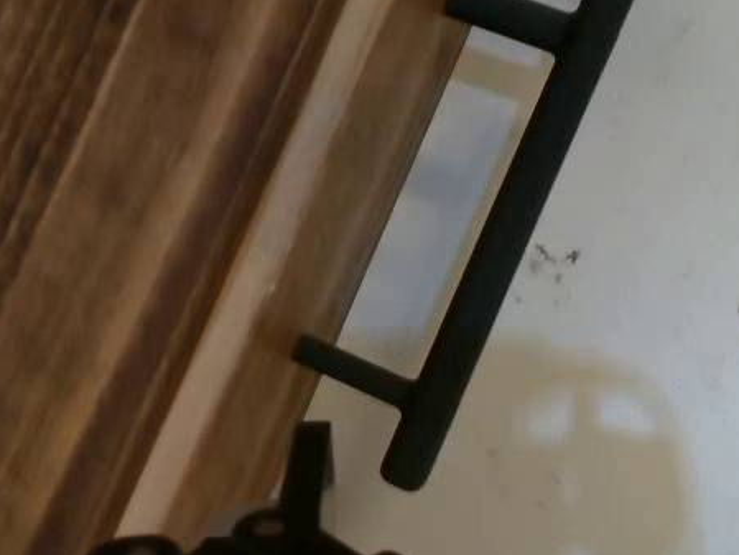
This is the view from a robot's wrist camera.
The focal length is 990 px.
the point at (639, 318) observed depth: 37.1 cm
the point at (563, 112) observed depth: 31.1 cm
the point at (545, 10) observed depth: 32.2 cm
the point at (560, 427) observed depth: 37.2 cm
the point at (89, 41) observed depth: 27.7 cm
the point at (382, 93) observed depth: 30.2 cm
